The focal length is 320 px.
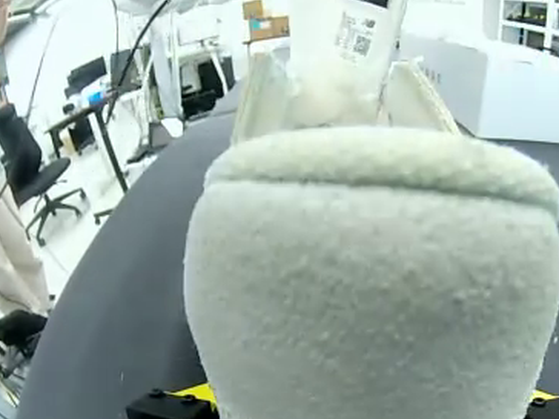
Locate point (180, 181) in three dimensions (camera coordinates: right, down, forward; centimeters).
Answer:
(-10.3, -3.0, 32.6)

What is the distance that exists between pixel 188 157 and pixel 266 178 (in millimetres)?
355

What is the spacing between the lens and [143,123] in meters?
2.053

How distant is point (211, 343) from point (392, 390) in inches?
1.32

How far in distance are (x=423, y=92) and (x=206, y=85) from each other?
4677mm

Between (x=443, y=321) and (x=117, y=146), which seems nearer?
(x=443, y=321)

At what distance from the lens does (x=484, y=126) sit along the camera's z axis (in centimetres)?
30.0

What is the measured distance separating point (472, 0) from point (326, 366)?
5.126 meters

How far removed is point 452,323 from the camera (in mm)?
41

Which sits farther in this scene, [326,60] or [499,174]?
[326,60]

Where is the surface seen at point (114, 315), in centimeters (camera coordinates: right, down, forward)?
(-11.1, 6.1, 18.5)

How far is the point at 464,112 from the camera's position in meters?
0.334

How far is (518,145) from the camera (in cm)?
28.9

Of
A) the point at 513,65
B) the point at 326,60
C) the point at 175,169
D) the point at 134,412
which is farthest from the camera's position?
the point at 175,169

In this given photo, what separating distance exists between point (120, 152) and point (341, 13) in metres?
2.362

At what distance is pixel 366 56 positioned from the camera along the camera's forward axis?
0.140 metres

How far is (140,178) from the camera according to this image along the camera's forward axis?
36.5 cm

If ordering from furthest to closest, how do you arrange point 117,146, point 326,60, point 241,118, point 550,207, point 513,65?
1. point 117,146
2. point 513,65
3. point 326,60
4. point 241,118
5. point 550,207

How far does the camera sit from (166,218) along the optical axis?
26.8 cm

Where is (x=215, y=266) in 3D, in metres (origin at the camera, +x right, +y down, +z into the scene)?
(-0.011, 0.009, 0.052)

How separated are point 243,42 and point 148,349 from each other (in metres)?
4.481

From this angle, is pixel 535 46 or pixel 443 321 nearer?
pixel 443 321

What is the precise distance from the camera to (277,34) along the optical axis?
3.813 meters
